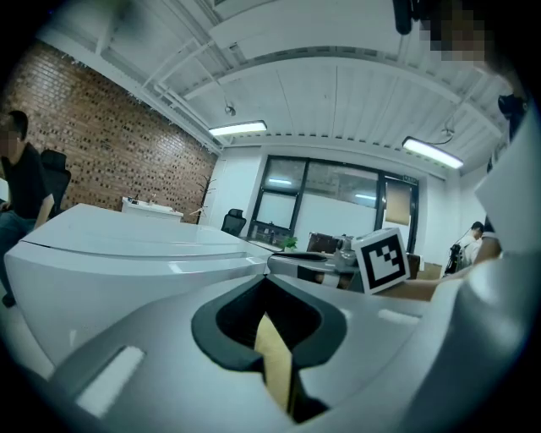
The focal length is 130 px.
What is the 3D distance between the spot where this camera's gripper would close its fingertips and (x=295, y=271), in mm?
69

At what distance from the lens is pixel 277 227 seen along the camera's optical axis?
108.72 inches

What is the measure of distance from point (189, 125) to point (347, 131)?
3.264 meters

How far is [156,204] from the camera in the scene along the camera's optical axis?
82.14 inches

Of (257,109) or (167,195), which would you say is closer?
(257,109)

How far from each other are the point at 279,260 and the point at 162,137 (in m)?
3.113

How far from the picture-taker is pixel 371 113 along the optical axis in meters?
1.328

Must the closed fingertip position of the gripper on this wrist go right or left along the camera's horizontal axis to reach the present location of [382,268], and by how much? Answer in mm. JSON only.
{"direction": "right", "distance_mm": 122}

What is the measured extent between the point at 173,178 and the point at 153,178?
45.2 cm

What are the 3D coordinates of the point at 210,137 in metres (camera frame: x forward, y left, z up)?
(2.863, 1.535, 2.027)

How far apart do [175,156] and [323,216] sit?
11.126ft

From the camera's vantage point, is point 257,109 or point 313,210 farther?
point 313,210

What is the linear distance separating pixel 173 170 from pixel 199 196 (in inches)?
38.31

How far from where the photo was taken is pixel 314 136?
7.666 feet

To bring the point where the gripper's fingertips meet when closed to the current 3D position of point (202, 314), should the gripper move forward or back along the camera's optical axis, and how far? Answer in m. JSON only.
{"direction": "back", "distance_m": 0.056}

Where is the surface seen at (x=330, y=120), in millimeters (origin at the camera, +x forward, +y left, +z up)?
(1792, -1075, 1643)

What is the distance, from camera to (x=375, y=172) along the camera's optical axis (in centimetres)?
226.1

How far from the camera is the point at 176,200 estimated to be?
2.501 metres

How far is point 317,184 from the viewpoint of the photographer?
265.9 cm

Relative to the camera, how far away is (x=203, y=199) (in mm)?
2847

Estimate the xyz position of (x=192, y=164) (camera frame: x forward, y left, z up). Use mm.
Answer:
(2673, 1830, 1210)

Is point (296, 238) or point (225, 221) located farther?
point (225, 221)

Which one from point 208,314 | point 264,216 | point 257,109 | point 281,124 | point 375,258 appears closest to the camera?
point 208,314

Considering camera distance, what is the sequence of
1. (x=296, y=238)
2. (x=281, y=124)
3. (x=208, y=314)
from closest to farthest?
(x=208, y=314) < (x=296, y=238) < (x=281, y=124)

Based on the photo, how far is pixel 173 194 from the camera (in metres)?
2.408

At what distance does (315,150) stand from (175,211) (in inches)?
132.23

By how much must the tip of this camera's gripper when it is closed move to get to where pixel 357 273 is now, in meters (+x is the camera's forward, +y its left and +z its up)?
(0.015, -0.095, -0.015)
